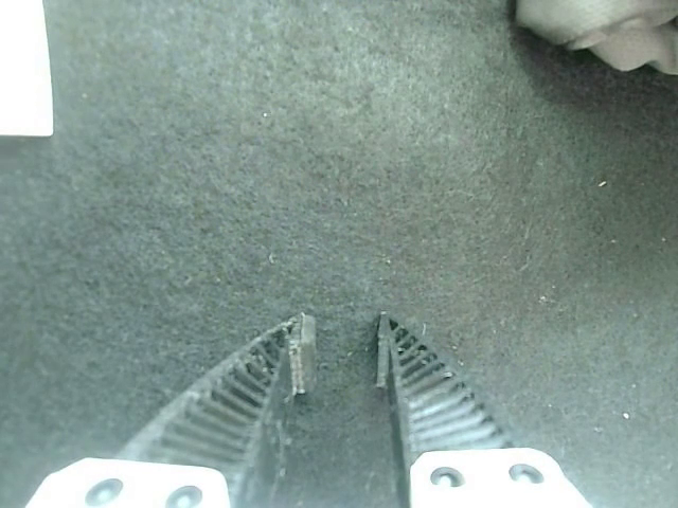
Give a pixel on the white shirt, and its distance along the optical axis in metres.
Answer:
(23, 69), 0.116 metres

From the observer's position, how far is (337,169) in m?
0.126

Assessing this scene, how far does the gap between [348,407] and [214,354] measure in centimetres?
3.9

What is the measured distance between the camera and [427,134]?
129mm

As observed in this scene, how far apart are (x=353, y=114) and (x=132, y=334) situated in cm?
8.1

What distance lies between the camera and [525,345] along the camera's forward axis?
133 millimetres

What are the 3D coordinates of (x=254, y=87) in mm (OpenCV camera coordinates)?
(-25, -43, 123)

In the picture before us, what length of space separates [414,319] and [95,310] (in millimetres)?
83

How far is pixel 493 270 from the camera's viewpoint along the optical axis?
0.434ft

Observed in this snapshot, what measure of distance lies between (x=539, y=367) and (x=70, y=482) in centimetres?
11.3

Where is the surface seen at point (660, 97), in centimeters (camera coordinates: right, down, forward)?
(9.0, -4.6, 14.0)

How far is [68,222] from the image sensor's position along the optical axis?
12.1cm

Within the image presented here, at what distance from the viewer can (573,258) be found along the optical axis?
13.5cm

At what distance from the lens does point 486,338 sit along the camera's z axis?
132 mm

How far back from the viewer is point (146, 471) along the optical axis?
0.253 ft
